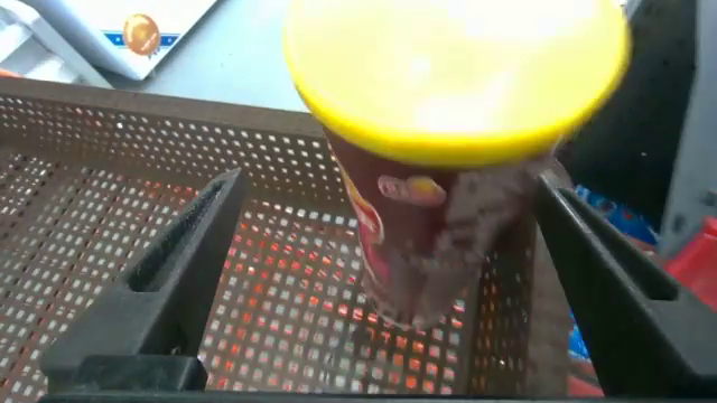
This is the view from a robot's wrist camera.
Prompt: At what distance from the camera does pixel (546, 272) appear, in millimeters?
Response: 181 millimeters

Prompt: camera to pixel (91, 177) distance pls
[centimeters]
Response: 34 centimeters

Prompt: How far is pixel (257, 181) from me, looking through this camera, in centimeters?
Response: 30 centimeters

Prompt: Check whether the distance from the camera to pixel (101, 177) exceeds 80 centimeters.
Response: no

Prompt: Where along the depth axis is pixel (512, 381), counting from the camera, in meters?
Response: 0.17 meters

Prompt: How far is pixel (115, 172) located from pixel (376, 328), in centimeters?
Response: 28 centimeters

